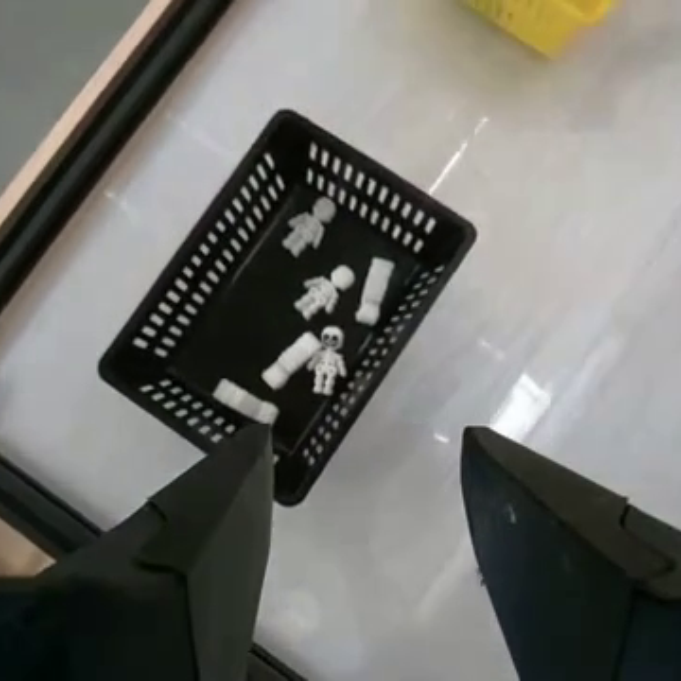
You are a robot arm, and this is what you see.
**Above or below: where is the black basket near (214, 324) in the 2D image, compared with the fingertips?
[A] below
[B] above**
[B]

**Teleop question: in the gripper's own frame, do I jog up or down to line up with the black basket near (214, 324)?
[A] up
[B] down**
[B]

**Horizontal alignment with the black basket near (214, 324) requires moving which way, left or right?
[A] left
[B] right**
[A]

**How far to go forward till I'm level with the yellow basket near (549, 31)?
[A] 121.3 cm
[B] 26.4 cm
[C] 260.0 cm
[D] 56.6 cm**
[B]

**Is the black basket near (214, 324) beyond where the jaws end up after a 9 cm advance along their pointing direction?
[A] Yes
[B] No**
[A]

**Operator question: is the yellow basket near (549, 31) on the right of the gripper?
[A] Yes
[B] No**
[A]

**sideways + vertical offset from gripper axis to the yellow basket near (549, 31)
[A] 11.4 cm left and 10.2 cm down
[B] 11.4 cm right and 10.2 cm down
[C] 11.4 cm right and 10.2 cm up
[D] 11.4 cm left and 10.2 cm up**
[C]

